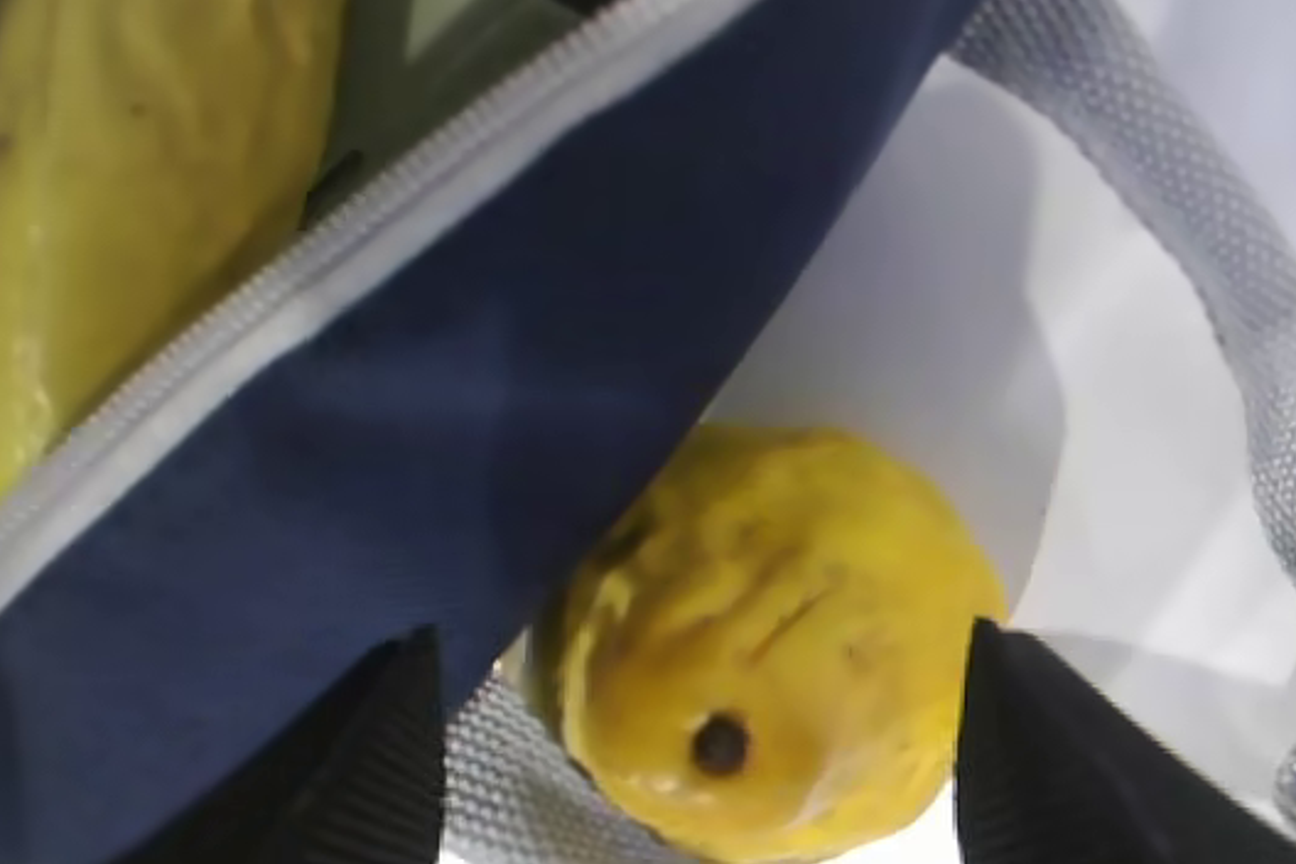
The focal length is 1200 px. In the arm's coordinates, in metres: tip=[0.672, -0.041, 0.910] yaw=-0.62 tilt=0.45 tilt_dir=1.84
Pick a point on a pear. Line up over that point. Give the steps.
Pear: at (776, 629)
Spot straight below the gripper: (743, 663)
Error right in the picture ≈ 0.002 m
Error up in the picture ≈ 0.003 m
Picture right, in the arm's axes = (cos(yaw), sin(yaw)) = (cos(-0.62), sin(-0.62)) = (0.814, -0.581)
Picture up, in the arm's axes = (-sin(yaw), cos(yaw)) = (0.581, 0.814)
Move = error right × picture right + error up × picture up = 0.002 × (0.814, -0.581) + 0.003 × (0.581, 0.814) = (0.003, 0.001) m
New position = tip + move = (0.672, -0.041) + (0.003, 0.001) = (0.675, -0.040) m
Length of the move = √(0.003² + 0.001²) = 0.003 m
Lined up already (within 0.02 m)? 0.003 < 0.02, so yes
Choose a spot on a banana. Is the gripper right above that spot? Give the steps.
Banana: at (111, 187)
Spot straight below the gripper: (743, 663)
Error right in the picture ≈ -0.066 m
Error up in the picture ≈ 0.053 m
Picture right, in the arm's axes = (cos(yaw), sin(yaw)) = (cos(-0.62), sin(-0.62)) = (0.814, -0.581)
Picture up, in the arm's axes = (-sin(yaw), cos(yaw)) = (0.581, 0.814)
Move = error right × picture right + error up × picture up = -0.066 × (0.814, -0.581) + 0.053 × (0.581, 0.814) = (-0.023, 0.081) m
New position = tip + move = (0.672, -0.041) + (-0.023, 0.081) = (0.649, 0.040) m
Length of the move = √((-0.023)² + 0.081²) = 0.084 m
Lined up (within 0.02 m)? 0.084 ≥ 0.02, so no
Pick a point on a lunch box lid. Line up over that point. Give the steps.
Lunch box lid: at (443, 6)
Spot straight below the gripper: (743, 663)
Error right in the picture ≈ -0.049 m
Error up in the picture ≈ 0.078 m
Picture right, in the arm's axes = (cos(yaw), sin(yaw)) = (cos(-0.62), sin(-0.62)) = (0.814, -0.581)
Picture up, in the arm's axes = (-sin(yaw), cos(yaw)) = (0.581, 0.814)
Move = error right × picture right + error up × picture up = -0.049 × (0.814, -0.581) + 0.078 × (0.581, 0.814) = (0.005, 0.092) m
New position = tip + move = (0.672, -0.041) + (0.005, 0.092) = (0.677, 0.051) m
Length of the move = √(0.005² + 0.092²) = 0.092 m
Lined up already (within 0.02 m)? 0.092 ≥ 0.02, so no
